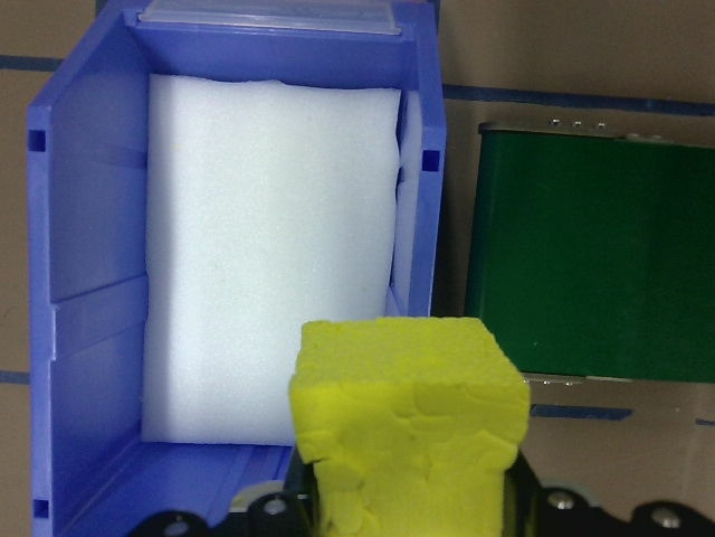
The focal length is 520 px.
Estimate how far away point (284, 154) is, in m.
0.352
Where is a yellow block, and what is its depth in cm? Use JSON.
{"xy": [410, 407], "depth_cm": 12.1}
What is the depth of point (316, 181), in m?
0.354
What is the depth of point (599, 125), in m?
0.378
